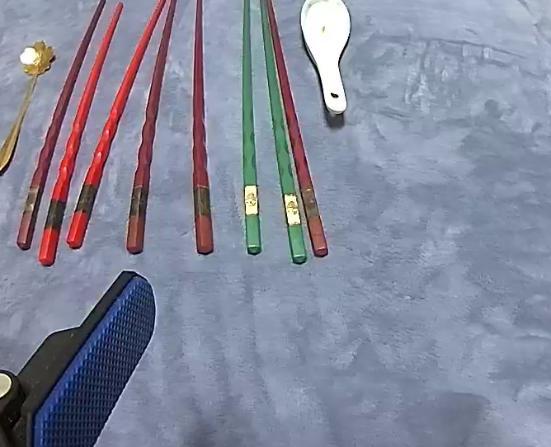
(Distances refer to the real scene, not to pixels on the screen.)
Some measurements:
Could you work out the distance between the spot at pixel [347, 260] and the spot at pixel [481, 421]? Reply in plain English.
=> roughly 10.6 cm
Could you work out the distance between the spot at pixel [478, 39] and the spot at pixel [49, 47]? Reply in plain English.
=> roughly 33.7 cm
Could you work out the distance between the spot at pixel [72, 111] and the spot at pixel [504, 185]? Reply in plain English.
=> roughly 28.7 cm
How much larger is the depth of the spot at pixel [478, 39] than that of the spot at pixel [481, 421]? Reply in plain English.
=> 14.7 cm more distance.
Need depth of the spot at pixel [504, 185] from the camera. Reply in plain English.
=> Maybe 28.1 cm.
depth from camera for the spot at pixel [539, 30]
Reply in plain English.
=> Roughly 36.4 cm.
